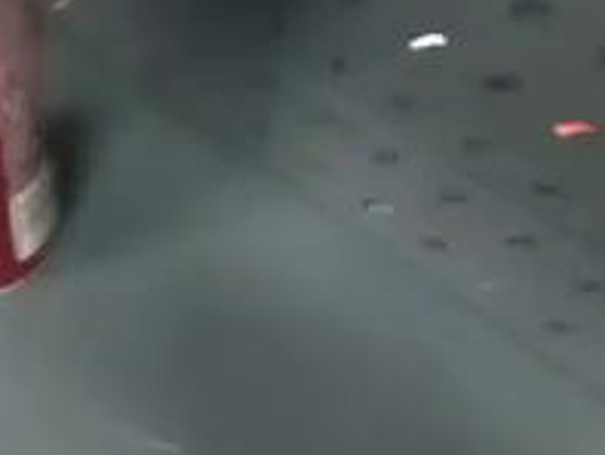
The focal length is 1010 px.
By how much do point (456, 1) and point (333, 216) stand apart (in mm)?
108

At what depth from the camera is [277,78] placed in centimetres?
35.2

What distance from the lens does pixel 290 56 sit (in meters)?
0.342

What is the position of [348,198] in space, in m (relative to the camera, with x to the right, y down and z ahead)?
(0.015, -0.010, 0.369)

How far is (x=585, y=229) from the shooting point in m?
0.317

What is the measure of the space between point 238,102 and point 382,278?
8.2 cm

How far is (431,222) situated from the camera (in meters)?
0.351

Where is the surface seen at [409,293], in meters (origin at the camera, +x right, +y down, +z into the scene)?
(0.037, 0.024, 0.364)

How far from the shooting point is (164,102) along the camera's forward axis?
397 millimetres

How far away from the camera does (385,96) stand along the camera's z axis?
1.077 ft

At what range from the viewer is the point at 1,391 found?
0.323m

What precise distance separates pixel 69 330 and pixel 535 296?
0.517 ft

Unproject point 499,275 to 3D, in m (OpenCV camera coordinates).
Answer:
(0.064, 0.017, 0.347)

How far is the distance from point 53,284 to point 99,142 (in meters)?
0.065

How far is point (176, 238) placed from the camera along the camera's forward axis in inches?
14.42

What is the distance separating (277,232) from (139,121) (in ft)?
0.238

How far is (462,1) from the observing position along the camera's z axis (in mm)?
290
